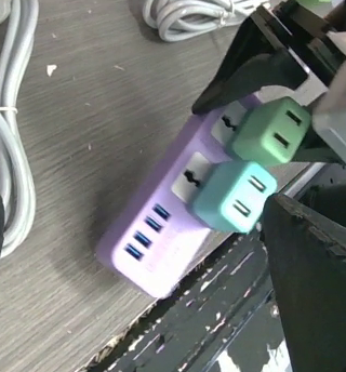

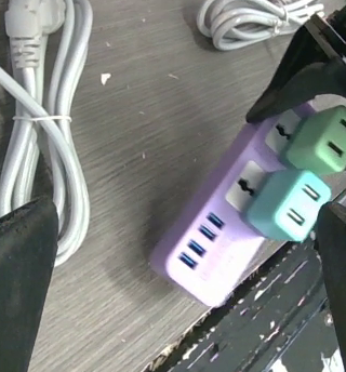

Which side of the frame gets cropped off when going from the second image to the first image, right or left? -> left
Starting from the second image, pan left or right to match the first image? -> right
